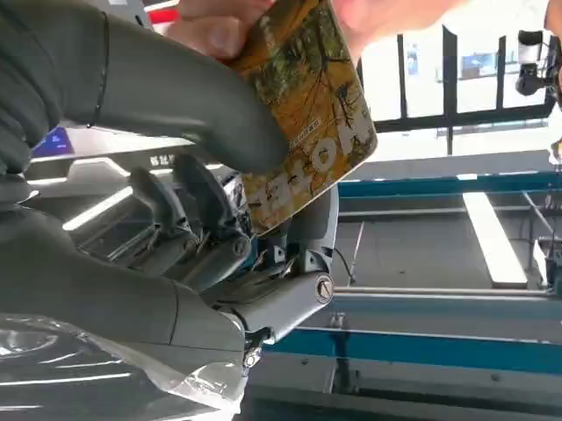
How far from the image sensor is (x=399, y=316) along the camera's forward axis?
2284 mm

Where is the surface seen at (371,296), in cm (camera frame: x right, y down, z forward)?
(55.8, 53.0, 233.6)

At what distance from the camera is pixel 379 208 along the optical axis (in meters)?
4.072

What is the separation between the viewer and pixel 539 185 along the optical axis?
3477mm

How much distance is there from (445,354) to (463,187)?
2.230 m

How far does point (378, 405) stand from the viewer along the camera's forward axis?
6.876 ft

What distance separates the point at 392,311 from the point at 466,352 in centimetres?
48.8

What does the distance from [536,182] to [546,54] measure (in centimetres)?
236.1

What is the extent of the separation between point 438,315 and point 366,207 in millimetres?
2016

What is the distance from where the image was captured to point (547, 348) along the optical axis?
1.781 metres

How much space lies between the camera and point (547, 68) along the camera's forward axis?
157.6cm

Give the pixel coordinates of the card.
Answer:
(311, 106)

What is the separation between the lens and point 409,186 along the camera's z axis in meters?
3.826

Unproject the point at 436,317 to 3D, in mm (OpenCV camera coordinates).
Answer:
(922, 631, 2215)

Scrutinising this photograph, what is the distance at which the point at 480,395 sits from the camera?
7.777ft
